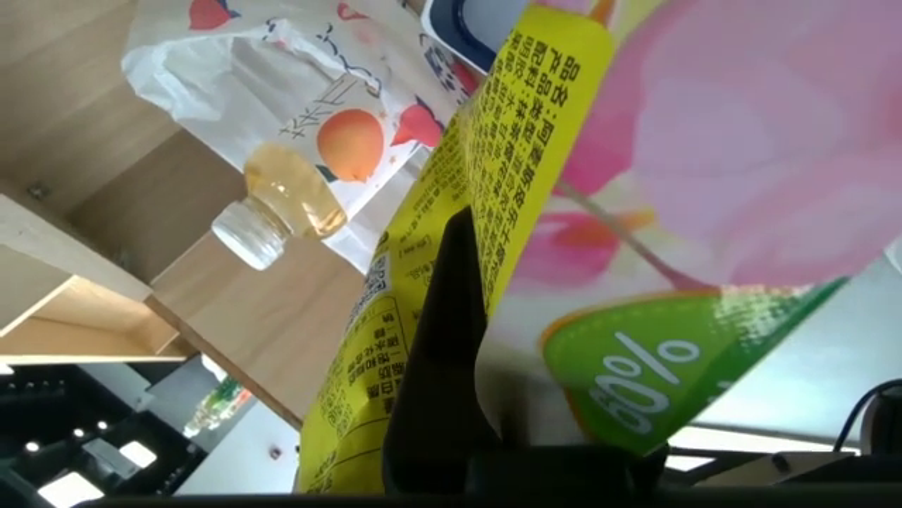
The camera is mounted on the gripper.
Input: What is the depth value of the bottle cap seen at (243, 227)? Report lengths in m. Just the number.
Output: 0.257
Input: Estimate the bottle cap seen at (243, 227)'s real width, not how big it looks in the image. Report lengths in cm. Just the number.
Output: 2.6
